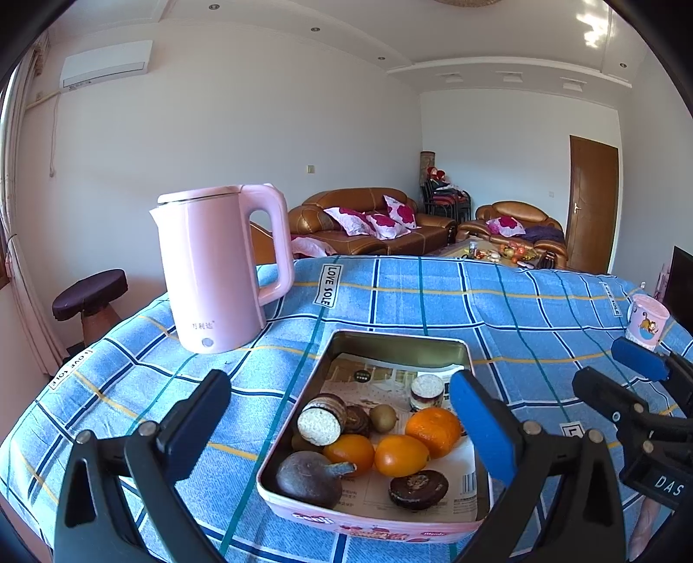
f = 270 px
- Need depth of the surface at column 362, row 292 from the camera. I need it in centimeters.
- The distance between the lens and the surface at column 362, row 292 is 42.7 cm.
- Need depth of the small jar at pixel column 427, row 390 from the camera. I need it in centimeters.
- The distance between the lens and the small jar at pixel column 427, row 390 is 22.2 cm.
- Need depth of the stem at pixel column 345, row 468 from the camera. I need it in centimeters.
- The distance between the lens and the stem at pixel column 345, row 468 is 13.8 cm.
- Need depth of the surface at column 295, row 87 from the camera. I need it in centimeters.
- The distance between the lens and the surface at column 295, row 87 is 210.4 cm.
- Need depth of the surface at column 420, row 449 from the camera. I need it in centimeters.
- The distance between the lens and the surface at column 420, row 449 is 15.8 cm.
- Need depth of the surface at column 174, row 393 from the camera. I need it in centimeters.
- The distance between the lens and the surface at column 174, row 393 is 24.6 cm.
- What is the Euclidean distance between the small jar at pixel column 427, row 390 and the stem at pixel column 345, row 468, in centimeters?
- The small jar at pixel column 427, row 390 and the stem at pixel column 345, row 468 are 11.6 cm apart.
